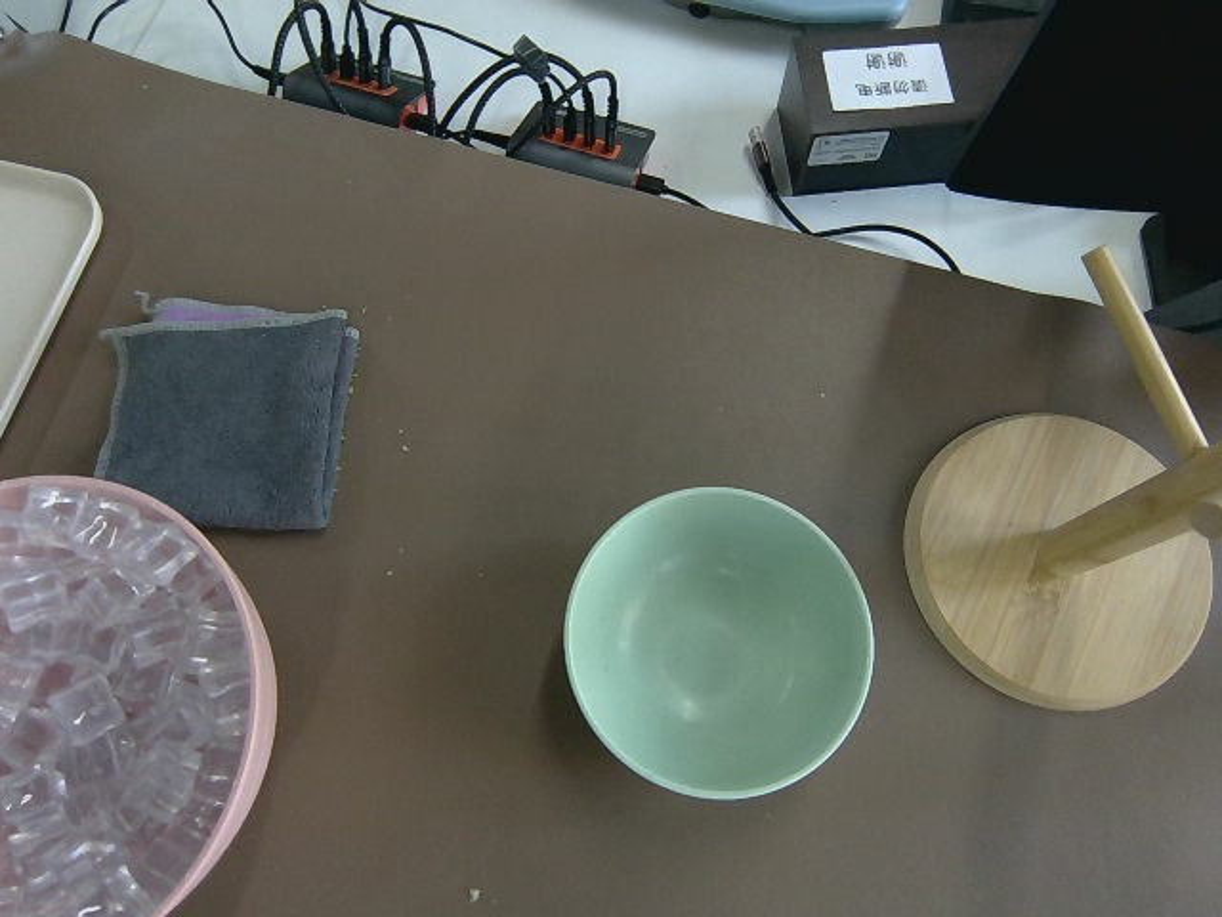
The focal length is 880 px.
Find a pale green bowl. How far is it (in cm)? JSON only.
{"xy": [718, 639], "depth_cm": 42.8}
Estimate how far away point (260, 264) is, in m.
0.511
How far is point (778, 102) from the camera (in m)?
0.649
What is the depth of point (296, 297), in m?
0.504
